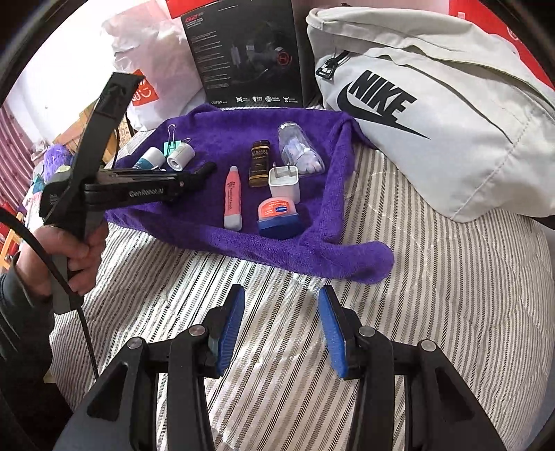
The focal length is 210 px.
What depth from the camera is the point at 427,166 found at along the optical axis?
6.43 inches

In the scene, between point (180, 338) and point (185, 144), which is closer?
point (180, 338)

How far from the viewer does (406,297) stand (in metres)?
0.148

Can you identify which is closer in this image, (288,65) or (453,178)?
(453,178)

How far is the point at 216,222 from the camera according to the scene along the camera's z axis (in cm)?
20.9

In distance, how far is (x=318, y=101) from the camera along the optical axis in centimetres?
33.5

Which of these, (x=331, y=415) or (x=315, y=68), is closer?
(x=331, y=415)

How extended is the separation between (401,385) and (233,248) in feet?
0.560

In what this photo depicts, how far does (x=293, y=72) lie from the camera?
27.1 cm

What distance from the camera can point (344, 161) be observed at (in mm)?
186

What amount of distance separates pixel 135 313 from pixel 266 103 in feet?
1.267

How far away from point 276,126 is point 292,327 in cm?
25.3

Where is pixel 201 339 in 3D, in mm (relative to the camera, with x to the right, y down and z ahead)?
(-30, 39, 69)

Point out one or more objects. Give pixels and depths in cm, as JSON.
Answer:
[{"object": "striped bed", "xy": [434, 295], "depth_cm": 14.4}]

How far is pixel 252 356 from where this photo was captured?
0.141 metres

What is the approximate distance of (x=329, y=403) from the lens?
11.5 centimetres

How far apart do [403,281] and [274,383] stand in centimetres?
13.1

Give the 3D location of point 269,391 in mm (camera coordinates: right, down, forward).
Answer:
(-9, 113, 125)
